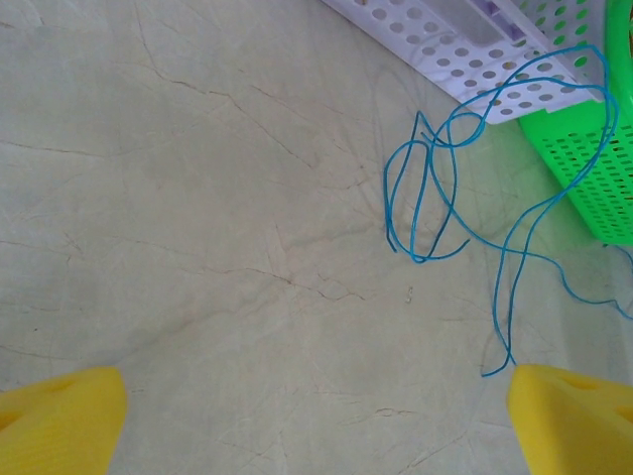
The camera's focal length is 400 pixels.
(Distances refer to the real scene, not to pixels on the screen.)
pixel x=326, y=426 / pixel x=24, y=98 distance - 20.7 centimetres
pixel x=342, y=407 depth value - 21.9 centimetres
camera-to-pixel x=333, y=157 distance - 23.8 centimetres
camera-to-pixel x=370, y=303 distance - 23.9 centimetres
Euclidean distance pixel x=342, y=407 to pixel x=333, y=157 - 14.4 centimetres
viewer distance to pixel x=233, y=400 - 18.7 centimetres
